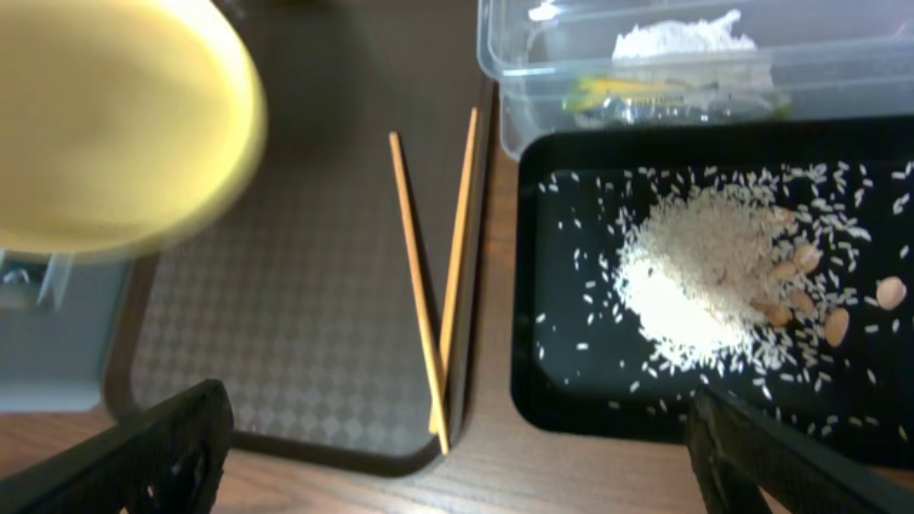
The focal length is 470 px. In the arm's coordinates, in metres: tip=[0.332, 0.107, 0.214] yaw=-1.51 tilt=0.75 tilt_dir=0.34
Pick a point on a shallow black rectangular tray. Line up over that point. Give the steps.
Shallow black rectangular tray: at (569, 380)
Where the gripper would land: (537, 404)
Error right in the image ~ 0.020 m
Error up in the image ~ 0.015 m
Image right, in the arm's axes = (cos(yaw), sin(yaw)) = (cos(-1.51), sin(-1.51)) = (0.061, -0.998)
Image up, in the arm's axes = (-sin(yaw), cos(yaw)) = (0.998, 0.061)
Move = error right * image right + error up * image up = 0.020 * (0.061, -0.998) + 0.015 * (0.998, 0.061) = (0.016, -0.019) m
Goal = tip + move = (0.332, 0.107) + (0.016, -0.019) = (0.348, 0.088) m
Distance to move = sqrt(0.016**2 + (-0.019)**2) = 0.025 m
Lined up already (within 0.02 m)? 0.025 >= 0.02, so no
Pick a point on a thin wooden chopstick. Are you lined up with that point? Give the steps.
Thin wooden chopstick: at (430, 351)
Where the gripper would land: (537, 404)
Error right in the image ~ -0.070 m
Error up in the image ~ 0.033 m
Image right, in the arm's axes = (cos(yaw), sin(yaw)) = (cos(-1.51), sin(-1.51)) = (0.061, -0.998)
Image up, in the arm's axes = (-sin(yaw), cos(yaw)) = (0.998, 0.061)
Move = error right * image right + error up * image up = -0.070 * (0.061, -0.998) + 0.033 * (0.998, 0.061) = (0.029, 0.072) m
Goal = tip + move = (0.332, 0.107) + (0.029, 0.072) = (0.361, 0.179) m
Distance to move = sqrt(0.029**2 + 0.072**2) = 0.078 m
Lined up (within 0.02 m)? 0.078 >= 0.02, so no
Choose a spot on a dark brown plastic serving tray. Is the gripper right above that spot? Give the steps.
Dark brown plastic serving tray: at (272, 309)
Where the gripper would land: (537, 404)
Error right in the image ~ -0.203 m
Error up in the image ~ 0.067 m
Image right, in the arm's axes = (cos(yaw), sin(yaw)) = (cos(-1.51), sin(-1.51)) = (0.061, -0.998)
Image up, in the arm's axes = (-sin(yaw), cos(yaw)) = (0.998, 0.061)
Move = error right * image right + error up * image up = -0.203 * (0.061, -0.998) + 0.067 * (0.998, 0.061) = (0.054, 0.207) m
Goal = tip + move = (0.332, 0.107) + (0.054, 0.207) = (0.386, 0.314) m
Distance to move = sqrt(0.054**2 + 0.207**2) = 0.214 m
Lined up (within 0.02 m)? 0.214 >= 0.02, so no
